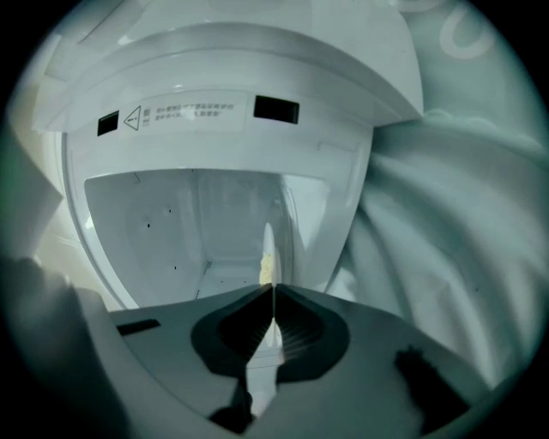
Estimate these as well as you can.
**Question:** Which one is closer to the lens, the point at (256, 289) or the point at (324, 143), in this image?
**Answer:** the point at (324, 143)

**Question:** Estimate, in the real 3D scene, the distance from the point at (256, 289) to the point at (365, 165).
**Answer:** 12.4 cm

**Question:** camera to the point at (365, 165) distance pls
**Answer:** 7.7 cm

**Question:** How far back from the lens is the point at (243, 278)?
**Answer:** 34.2 cm

